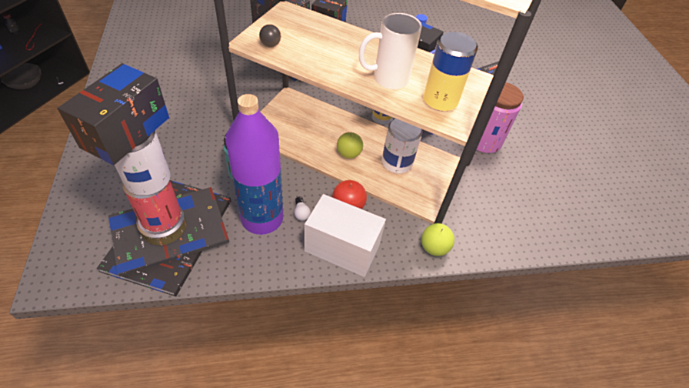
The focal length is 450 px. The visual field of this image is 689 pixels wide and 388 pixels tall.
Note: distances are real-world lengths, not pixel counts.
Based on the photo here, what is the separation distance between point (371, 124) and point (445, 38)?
1.333 feet

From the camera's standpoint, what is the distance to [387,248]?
91.7cm

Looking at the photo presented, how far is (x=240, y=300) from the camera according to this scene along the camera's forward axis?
5.692 feet

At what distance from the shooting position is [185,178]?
0.99m

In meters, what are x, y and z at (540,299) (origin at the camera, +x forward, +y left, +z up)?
(1.832, -0.794, -0.424)

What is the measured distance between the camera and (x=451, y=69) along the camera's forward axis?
2.419 feet

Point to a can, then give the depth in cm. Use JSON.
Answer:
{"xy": [401, 146], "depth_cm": 95.8}

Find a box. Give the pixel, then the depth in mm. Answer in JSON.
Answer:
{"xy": [343, 235], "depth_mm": 813}

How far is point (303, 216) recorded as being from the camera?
92.1cm

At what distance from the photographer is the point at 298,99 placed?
1160 mm

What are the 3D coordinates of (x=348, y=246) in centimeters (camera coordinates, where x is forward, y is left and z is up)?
(81.6, -0.8, -9.5)

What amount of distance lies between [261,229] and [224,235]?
0.07 meters

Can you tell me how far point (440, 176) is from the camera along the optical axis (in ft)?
3.39

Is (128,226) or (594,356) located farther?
(594,356)

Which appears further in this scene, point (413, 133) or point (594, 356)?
point (594, 356)

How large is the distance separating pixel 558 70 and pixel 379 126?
62.0cm

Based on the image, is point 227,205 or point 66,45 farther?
point 66,45

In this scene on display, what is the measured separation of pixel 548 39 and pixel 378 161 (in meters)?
0.80

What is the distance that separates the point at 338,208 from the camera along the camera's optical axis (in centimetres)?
84.9
